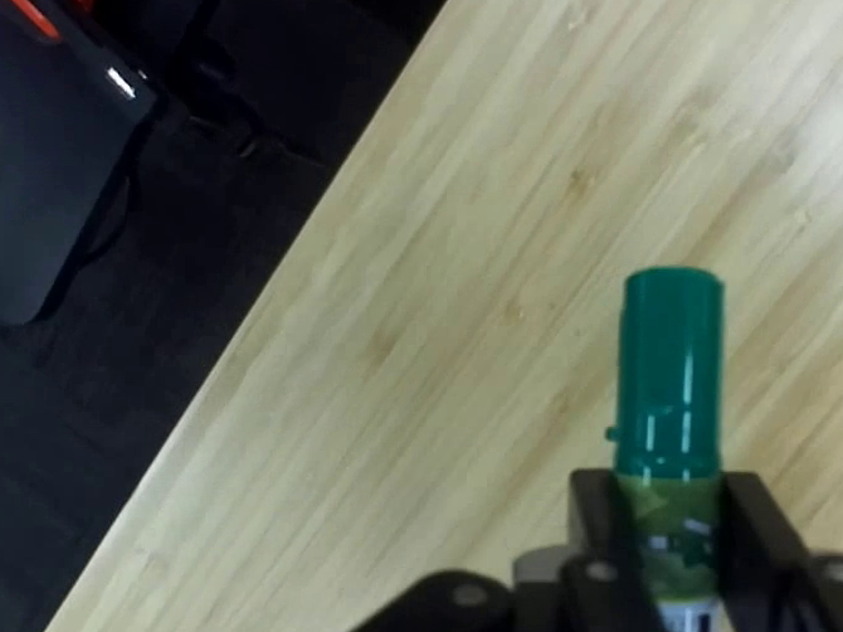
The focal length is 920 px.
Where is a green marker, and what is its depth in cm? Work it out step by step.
Pixel: (672, 339)
Edges: (616, 472), (720, 474)
Apparent size = √((720 - 616)² + (474 - 472)²) = 104 px
True size ≈ 1.7 cm
Depth = focal length · true size / apparent size = 920 · 1.7 / 104 = 15.0 cm
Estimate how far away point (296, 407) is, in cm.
28.6
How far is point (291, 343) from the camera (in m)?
0.282
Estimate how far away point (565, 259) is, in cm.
26.2
